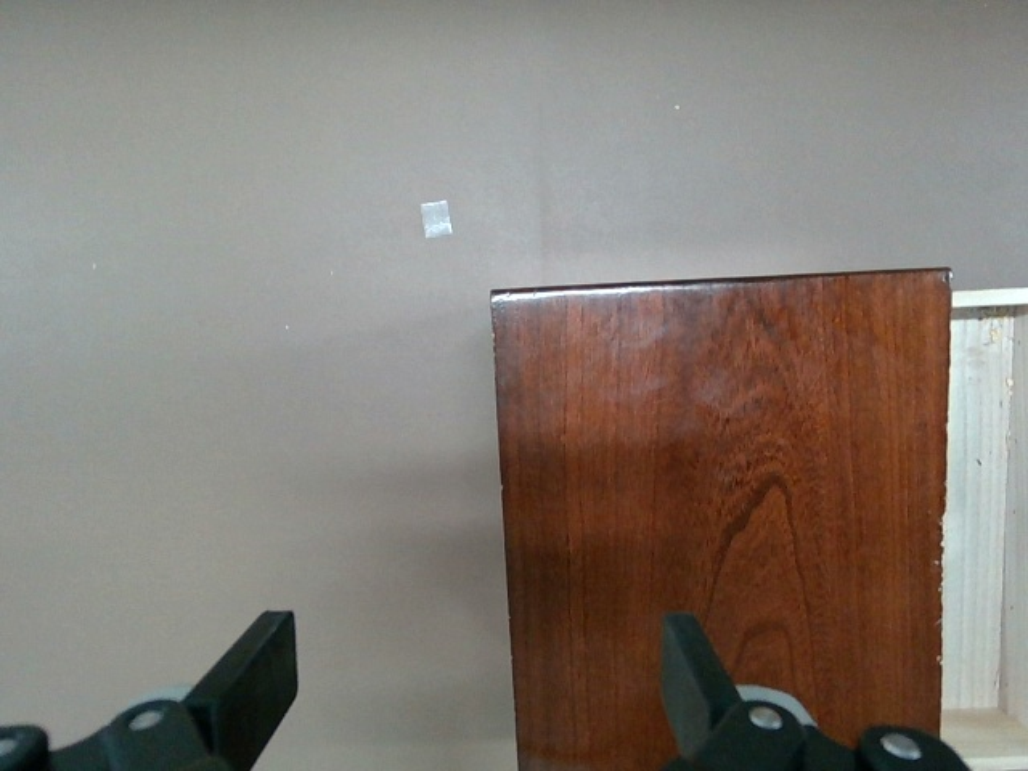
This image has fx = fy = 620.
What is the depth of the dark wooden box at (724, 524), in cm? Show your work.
Actual span ≈ 25.2 cm
Opposite edges: (504, 529), (941, 520)
Span in the image = √((941 − 504)² + (529 − 520)²) = 437 px
Depth = focal length × actual span / span in the image = 620 × 25.2 / 437 = 35.8 cm
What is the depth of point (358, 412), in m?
0.569
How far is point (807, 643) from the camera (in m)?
0.367
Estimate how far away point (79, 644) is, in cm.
60.2
